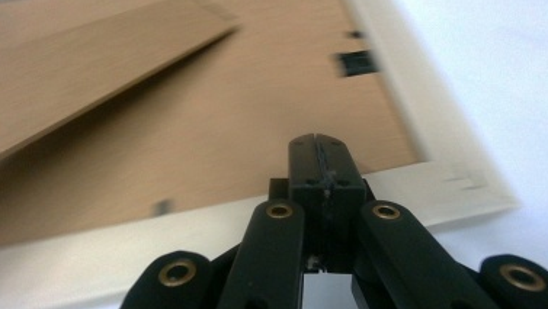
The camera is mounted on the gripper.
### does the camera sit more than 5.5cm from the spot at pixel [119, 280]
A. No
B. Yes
B

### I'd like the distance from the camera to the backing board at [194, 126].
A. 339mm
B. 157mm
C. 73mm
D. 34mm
B

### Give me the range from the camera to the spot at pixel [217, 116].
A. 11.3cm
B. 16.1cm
B

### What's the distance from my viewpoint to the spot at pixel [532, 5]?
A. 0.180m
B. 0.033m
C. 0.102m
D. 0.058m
A

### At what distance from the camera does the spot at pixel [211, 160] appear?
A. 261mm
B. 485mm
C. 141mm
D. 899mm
C

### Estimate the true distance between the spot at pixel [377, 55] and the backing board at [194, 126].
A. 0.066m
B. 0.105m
B

